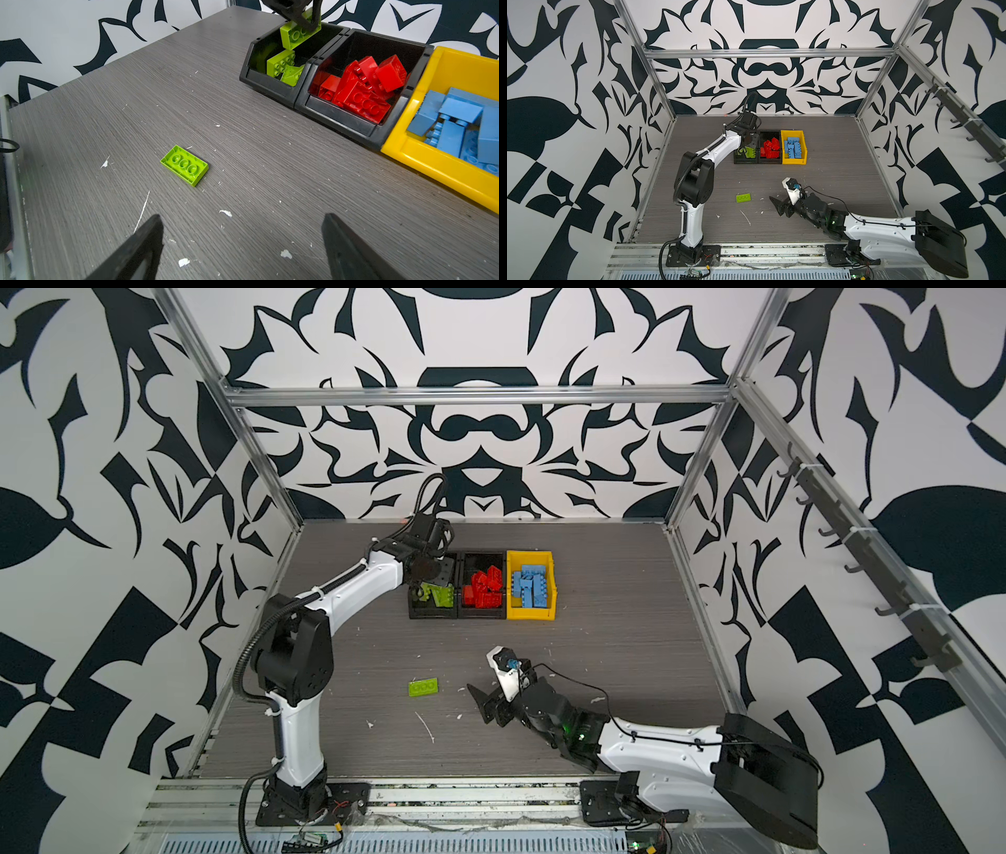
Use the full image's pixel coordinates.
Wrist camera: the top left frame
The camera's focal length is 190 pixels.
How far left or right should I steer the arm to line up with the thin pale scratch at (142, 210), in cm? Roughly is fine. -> Left by 13 cm
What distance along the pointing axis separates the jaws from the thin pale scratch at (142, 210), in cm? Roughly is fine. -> 10 cm
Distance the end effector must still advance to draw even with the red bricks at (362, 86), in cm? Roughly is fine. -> 18 cm
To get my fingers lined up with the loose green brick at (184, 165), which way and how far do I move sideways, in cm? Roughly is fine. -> Left by 8 cm
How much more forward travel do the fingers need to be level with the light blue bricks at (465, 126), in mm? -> 134 mm
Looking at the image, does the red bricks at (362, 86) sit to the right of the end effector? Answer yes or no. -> Yes
